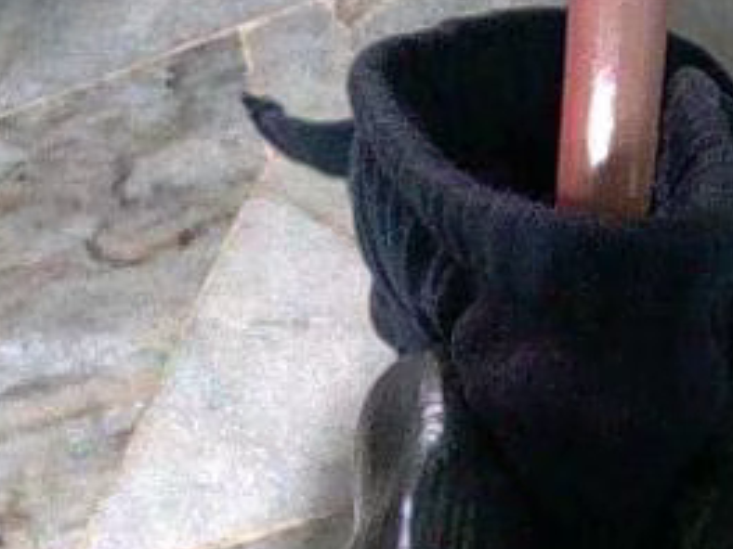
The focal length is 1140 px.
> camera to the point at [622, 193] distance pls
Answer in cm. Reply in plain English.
Looks like 7.8 centimetres.
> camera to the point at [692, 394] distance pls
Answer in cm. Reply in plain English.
Looks like 6.8 centimetres.
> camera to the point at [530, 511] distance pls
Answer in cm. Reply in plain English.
Looks like 6.7 centimetres.
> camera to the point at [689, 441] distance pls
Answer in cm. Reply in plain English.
Looks like 6.8 centimetres.
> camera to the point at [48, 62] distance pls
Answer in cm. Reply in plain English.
Looks like 78.2 centimetres.
